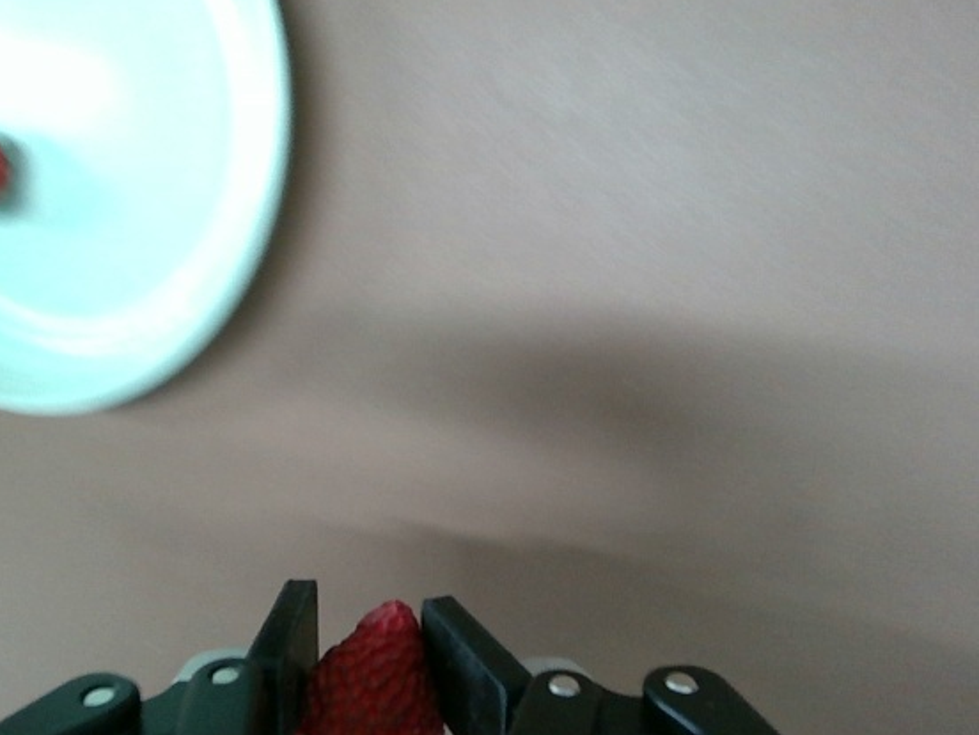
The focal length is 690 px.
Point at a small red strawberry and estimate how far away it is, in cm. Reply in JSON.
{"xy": [369, 725], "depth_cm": 12.4}
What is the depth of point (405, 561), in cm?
23.1
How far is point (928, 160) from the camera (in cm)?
17.5
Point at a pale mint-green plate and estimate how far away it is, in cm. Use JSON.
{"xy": [117, 52], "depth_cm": 22.5}
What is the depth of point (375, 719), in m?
0.125
